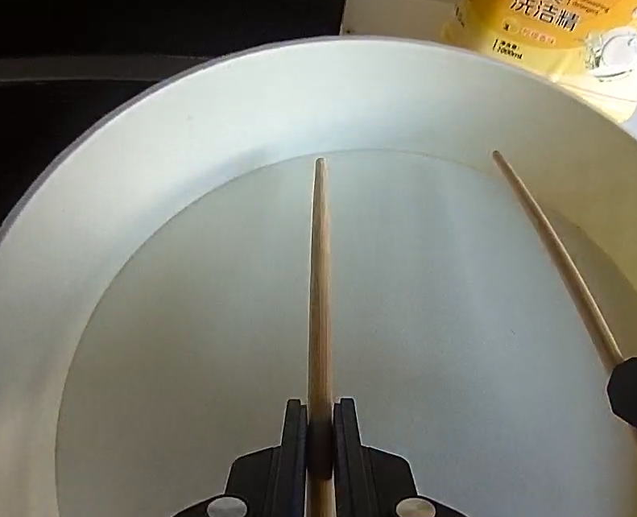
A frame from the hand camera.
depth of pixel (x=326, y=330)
approx. 14.7 cm

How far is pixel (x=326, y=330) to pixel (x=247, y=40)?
approx. 19.5 cm

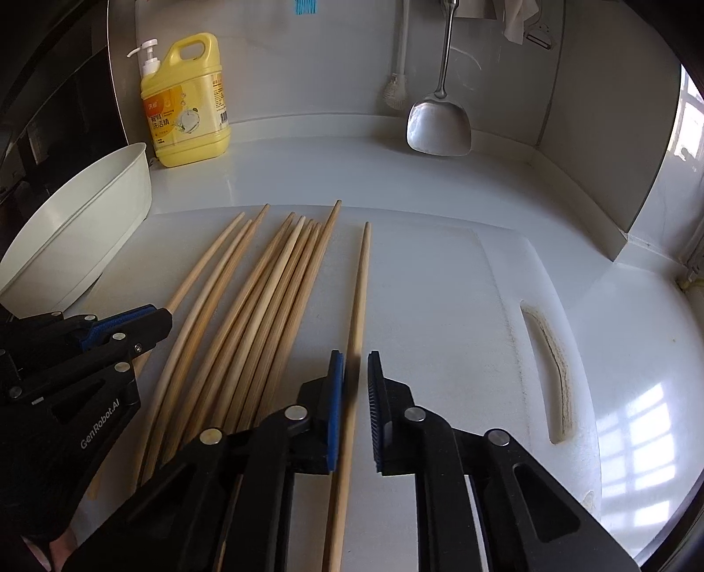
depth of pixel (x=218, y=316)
approx. 14.5 cm

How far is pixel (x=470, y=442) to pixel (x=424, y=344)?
approx. 7.9 cm

